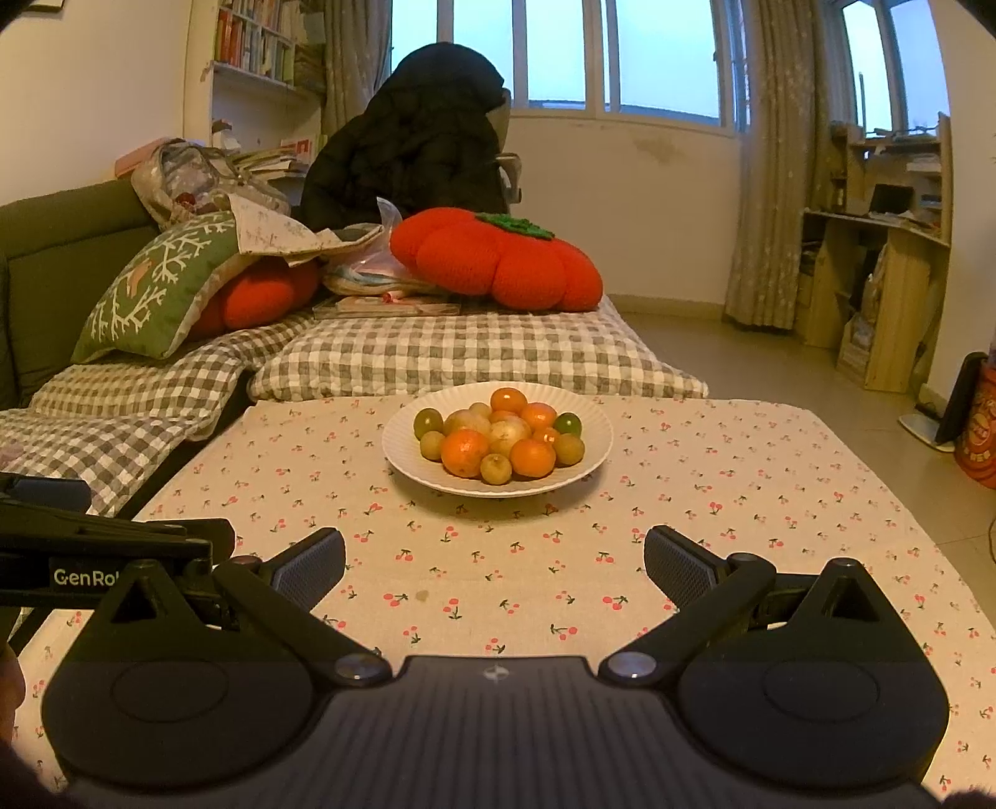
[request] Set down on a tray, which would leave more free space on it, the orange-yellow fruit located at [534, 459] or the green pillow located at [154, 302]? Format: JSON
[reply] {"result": "the orange-yellow fruit"}
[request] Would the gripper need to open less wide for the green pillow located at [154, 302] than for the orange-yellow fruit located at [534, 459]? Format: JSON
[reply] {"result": "no"}
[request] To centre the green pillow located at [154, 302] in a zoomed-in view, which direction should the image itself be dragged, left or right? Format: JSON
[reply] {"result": "right"}
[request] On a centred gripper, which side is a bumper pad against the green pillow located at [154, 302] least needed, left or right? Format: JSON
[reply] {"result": "right"}
